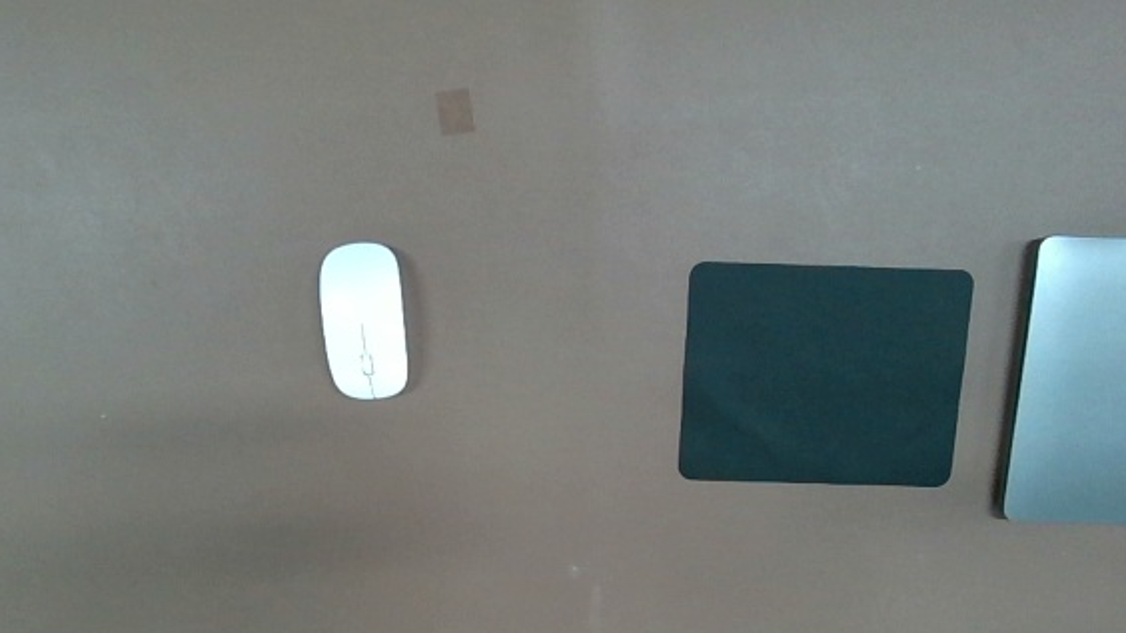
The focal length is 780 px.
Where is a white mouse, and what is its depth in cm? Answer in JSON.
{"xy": [360, 284], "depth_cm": 55.7}
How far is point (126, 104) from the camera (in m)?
0.54
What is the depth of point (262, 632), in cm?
61.5
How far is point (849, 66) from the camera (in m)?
0.53
